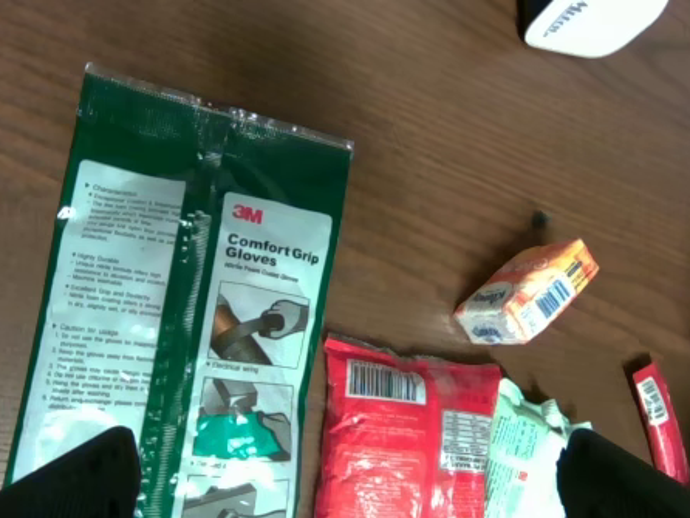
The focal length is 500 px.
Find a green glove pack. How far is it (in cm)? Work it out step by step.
Location: (198, 215)
Endpoints: (43, 297), (315, 349)
Apparent size = sqrt((315 - 43)**2 + (349 - 297)**2) = 277 px
True size ~ 13.4 cm
Depth = focal length * true size / apparent size = 500 * 13.4 / 277 = 24.2 cm
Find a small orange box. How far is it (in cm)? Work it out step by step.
Location: (536, 285)
Endpoints: (474, 342), (582, 242)
Apparent size = sqrt((582 - 474)**2 + (342 - 242)**2) = 147 px
True size ~ 8.6 cm
Depth = focal length * true size / apparent size = 500 * 8.6 / 147 = 29.3 cm
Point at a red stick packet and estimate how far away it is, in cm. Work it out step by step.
Location: (398, 507)
Endpoints: (324, 447), (486, 457)
Apparent size = sqrt((486 - 324)**2 + (457 - 447)**2) = 162 px
True size ~ 9.0 cm
Depth = focal length * true size / apparent size = 500 * 9.0 / 162 = 27.8 cm
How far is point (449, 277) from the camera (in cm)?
32.1
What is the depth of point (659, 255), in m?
0.394
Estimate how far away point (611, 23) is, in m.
0.340
